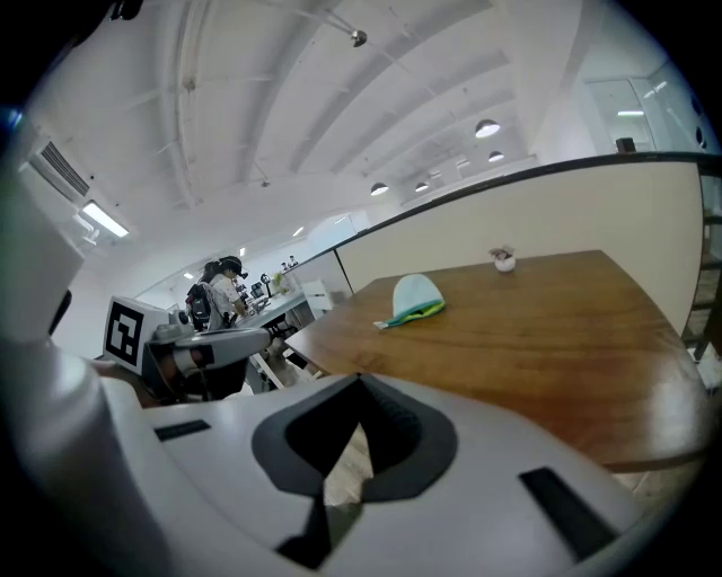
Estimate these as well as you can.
What depth does the camera see point [366, 149] at, in metres? Just the number.
3.80
how far is it point [368, 250] to point [274, 160]
Report lengths in metres. Just the number.
4.08
distance from camera to point [516, 342], in metres? Just the number.
0.22
